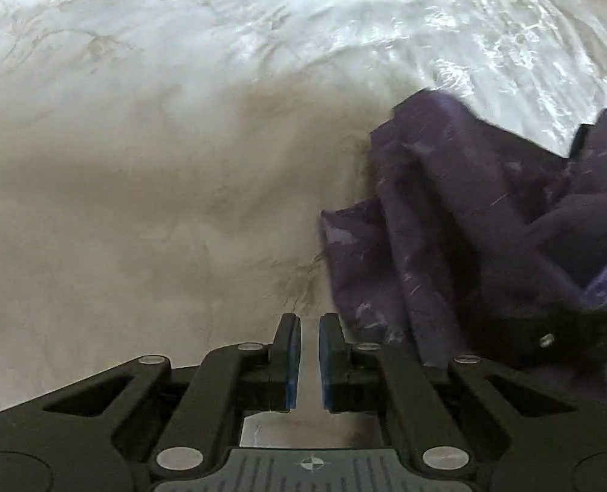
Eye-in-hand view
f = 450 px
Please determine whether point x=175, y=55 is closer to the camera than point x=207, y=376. No.
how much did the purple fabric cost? can't tell from the photo
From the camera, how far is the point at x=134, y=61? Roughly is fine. Approximately 287 mm.
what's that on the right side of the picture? a crumpled dark purple cloth
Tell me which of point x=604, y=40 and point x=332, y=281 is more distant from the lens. Point x=604, y=40.
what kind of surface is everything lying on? it's a pale, cream or beige surface that looks shiny towards the top.
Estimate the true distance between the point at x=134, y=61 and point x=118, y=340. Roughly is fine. Approximately 197 mm.
